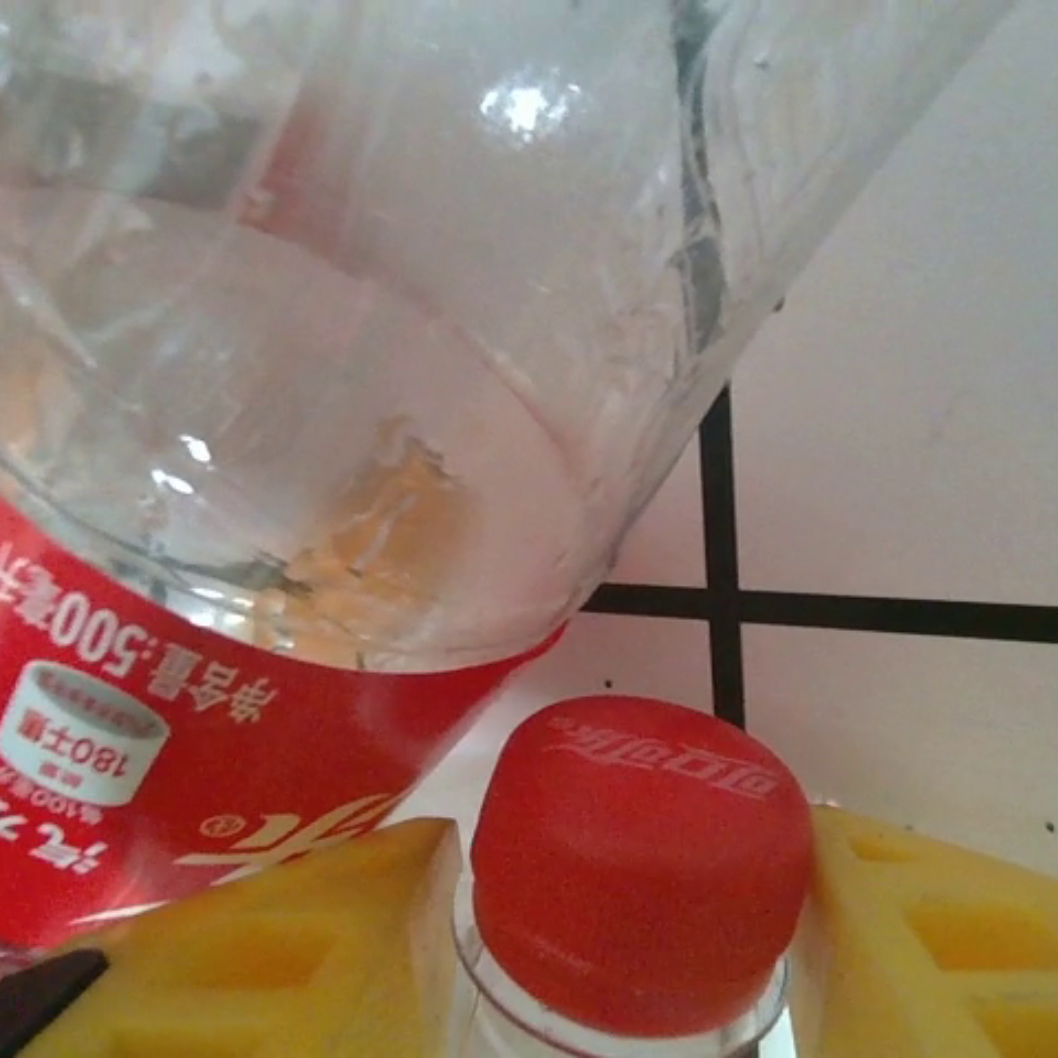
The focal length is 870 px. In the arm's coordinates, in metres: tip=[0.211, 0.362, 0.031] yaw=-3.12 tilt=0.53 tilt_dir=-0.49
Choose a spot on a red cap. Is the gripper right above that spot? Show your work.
Red cap: pixel (644, 847)
Going straight down, the gripper lands at: (616, 859)
Offset right in the picture ~ 0.011 m
Offset up in the picture ~ 0.014 m
Picture right, in the arm's axes = (cos(yaw), sin(yaw)) = (cos(-3.12), sin(-3.12)) = (-1.000, -0.022)
Picture up, in the arm's axes = (-sin(yaw), cos(yaw)) = (0.022, -1.000)
Move = offset right * picture right + offset up * picture up = 0.011 * (-1.000, -0.022) + 0.014 * (0.022, -1.000) = (-0.011, -0.014) m
Goal = tip + move = (0.211, 0.362) + (-0.011, -0.014) = (0.200, 0.348) m
Distance to move = sqrt((-0.011)**2 + (-0.014)**2) = 0.018 m
Lined up (within 0.02 m)? 0.018 < 0.02, so yes
